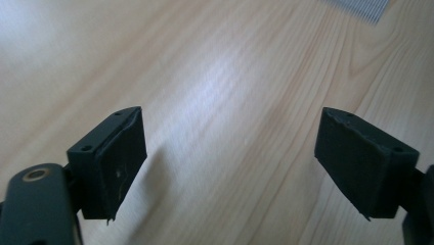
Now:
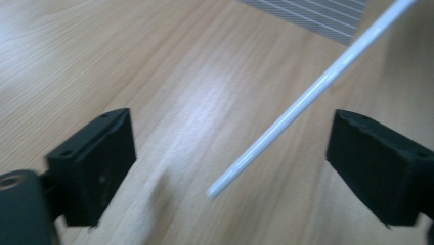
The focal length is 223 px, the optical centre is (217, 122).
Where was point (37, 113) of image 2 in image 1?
[23, 78]
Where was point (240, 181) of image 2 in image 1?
[237, 166]
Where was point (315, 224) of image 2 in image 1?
[317, 220]
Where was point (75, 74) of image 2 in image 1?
[67, 37]
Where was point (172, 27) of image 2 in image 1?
out of view
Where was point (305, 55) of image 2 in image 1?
[323, 33]
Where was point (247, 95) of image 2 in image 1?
[253, 73]
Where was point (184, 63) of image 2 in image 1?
[187, 34]
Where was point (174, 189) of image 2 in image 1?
[164, 170]
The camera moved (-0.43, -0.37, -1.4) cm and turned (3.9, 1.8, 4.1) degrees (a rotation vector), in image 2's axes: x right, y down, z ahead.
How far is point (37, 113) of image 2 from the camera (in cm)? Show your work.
Same point in image 1: (23, 78)
Lens distortion: small
Without the rotation = (23, 78) rotated by (-3.9, -1.8, -4.1) degrees = (10, 107)
Disparity in x = 10 − 37 = -27 px
Pixels from centre = 10 − 217 = -207 px
Depth = (focal length × move right − pixels from centre × move ahead) / disparity = (223 × (-0.43) − (-207) × (-1.4)) / (-27) = (-95.89 − 289.8) / (-27) = -385.69 / (-27) = 14.3 cm
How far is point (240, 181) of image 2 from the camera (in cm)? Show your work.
Same point in image 1: (237, 166)
Lens distortion: small
Without the rotation = (237, 166) rotated by (-3.9, -1.8, -4.1) degrees = (234, 181)
Disparity in x = 234 − 240 = -6 px, too small to triangulate
Estimated depth ≈ 13.1 cm
